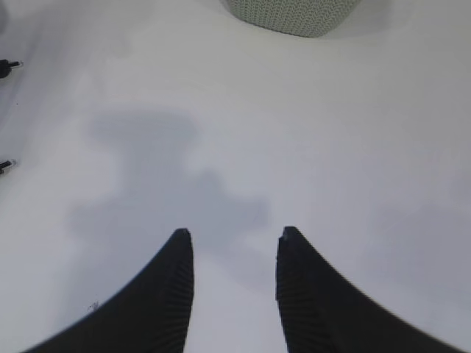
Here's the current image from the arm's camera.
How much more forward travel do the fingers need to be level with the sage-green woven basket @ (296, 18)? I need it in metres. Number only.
0.281
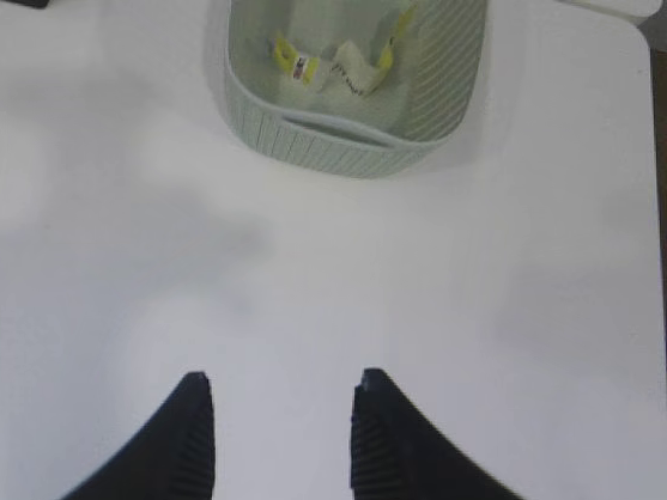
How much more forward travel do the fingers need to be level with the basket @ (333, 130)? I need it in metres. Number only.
0.244
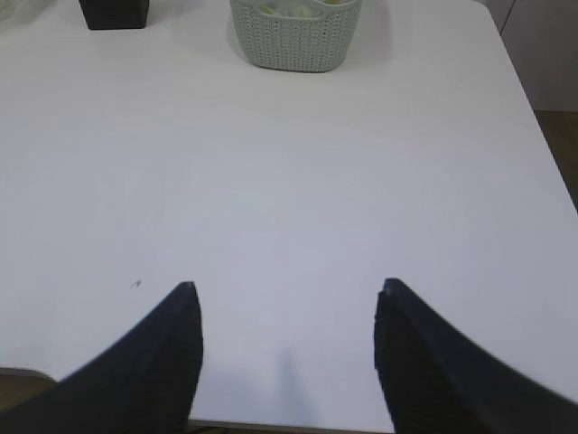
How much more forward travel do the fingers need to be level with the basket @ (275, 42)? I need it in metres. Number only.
0.432
